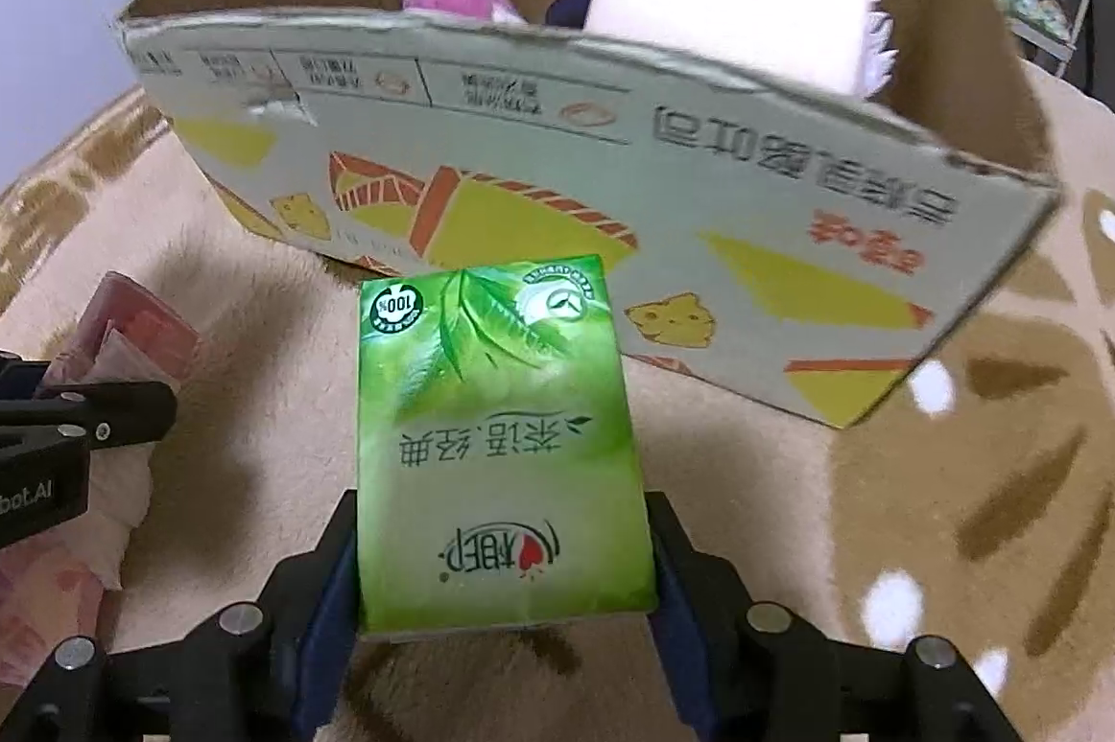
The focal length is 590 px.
1. Right or left: which way would the cardboard box at [792, 243] need to move to be horizontally centred in the frame?
left
2. Which way, left or right, should the cardboard box at [792, 243] be dragged across the image to reach the green tissue pack at [498, 468]?
left
3. Would a 2.1 cm gap between the fingers be too small for the green tissue pack at [498, 468]?
yes
4. To drag the green tissue pack at [498, 468] across to the cardboard box at [792, 243], does it go up or down in the image?
up
